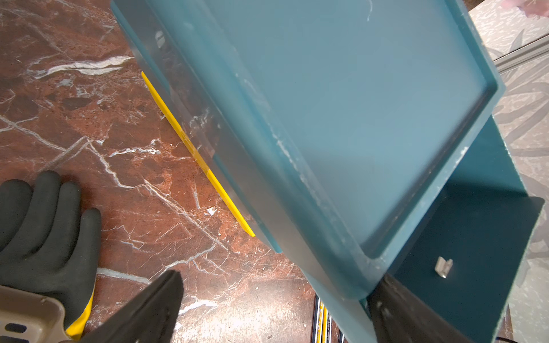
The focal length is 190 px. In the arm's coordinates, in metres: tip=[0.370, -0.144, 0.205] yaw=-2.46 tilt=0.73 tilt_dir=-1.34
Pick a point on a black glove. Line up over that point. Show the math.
Black glove: at (50, 241)
Spot straight below the gripper: (223, 233)
Gap right in the image ≈ -0.172 m
Gap up in the image ≈ 0.003 m
Image right, in the arm's axes = (cos(yaw), sin(yaw)) = (cos(-2.46), sin(-2.46)) = (-0.777, -0.630)
Image up, in the arm's axes = (-sin(yaw), cos(yaw)) = (0.630, -0.777)
Move = gap right × image right + gap up × image up = -0.172 × (-0.777, -0.630) + 0.003 × (0.630, -0.777) = (0.136, 0.106) m
Target = tip + move = (0.370, -0.144) + (0.136, 0.106) = (0.506, -0.038) m
Length of the move = √(0.136² + 0.106²) = 0.172 m
Lined up already (within 0.02 m)? 0.172 ≥ 0.02, so no
